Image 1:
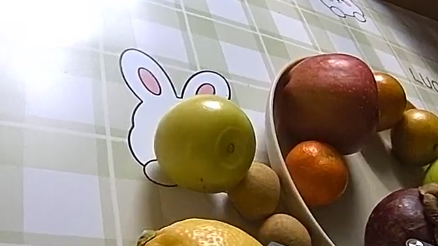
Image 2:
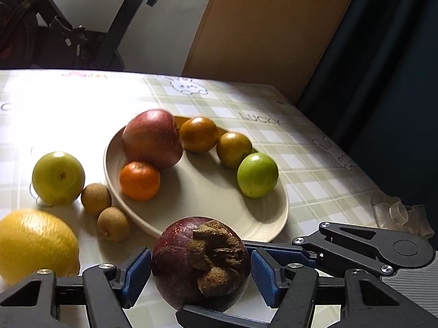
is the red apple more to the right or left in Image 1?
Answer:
Right.
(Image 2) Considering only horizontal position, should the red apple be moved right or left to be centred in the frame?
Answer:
Right.
